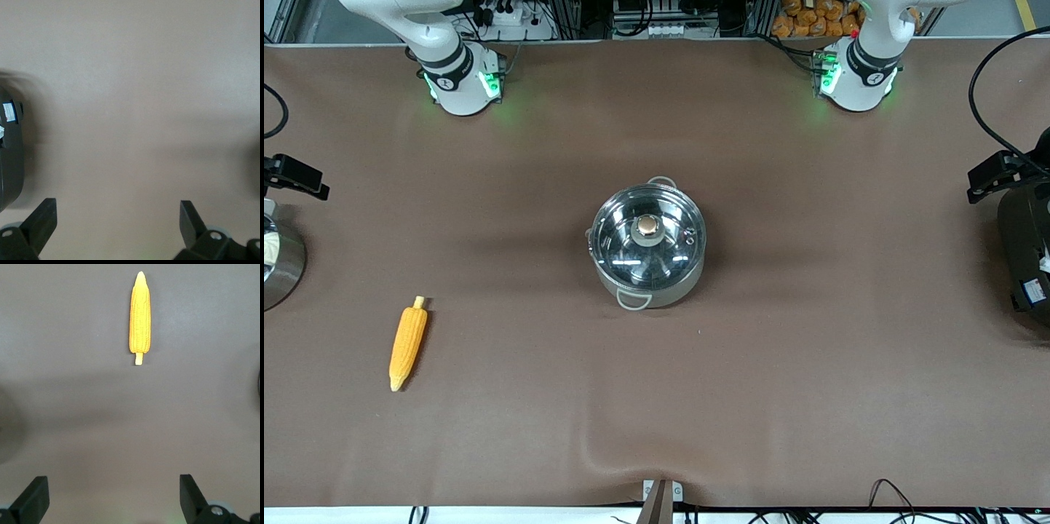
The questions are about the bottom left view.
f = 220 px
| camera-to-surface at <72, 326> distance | 55.4 centimeters |
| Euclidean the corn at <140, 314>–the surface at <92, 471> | 44.3 centimeters |
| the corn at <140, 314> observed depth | 50.5 centimeters |
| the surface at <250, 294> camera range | 52.8 centimeters |
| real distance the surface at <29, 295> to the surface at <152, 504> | 65.6 centimeters |
